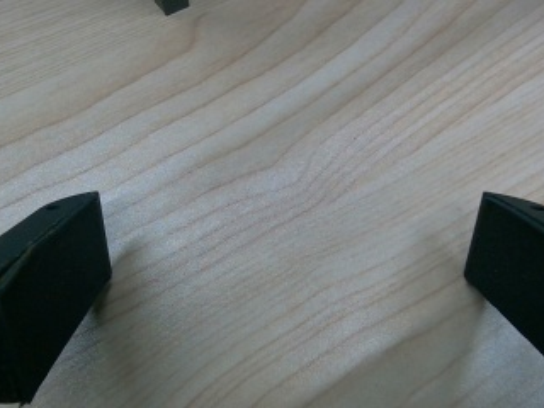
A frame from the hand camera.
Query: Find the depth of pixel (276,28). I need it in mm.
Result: ~171 millimetres
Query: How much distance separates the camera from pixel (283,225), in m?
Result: ~0.134 metres
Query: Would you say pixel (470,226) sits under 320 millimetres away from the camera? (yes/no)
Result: Yes
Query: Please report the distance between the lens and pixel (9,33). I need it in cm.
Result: ~16.4 centimetres
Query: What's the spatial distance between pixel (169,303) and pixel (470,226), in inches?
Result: ~4.4 inches
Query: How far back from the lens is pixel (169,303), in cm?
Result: ~12.2 centimetres
